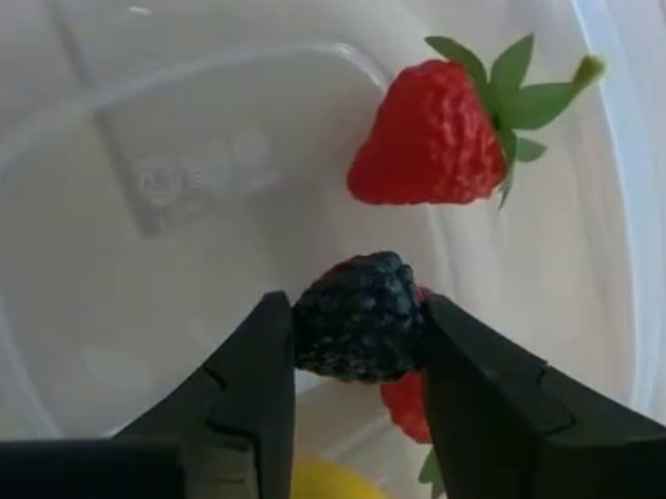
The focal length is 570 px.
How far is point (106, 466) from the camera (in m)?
0.035
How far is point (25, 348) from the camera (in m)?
0.120
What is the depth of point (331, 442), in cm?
15.0
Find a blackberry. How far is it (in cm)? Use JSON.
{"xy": [359, 312], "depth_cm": 9.7}
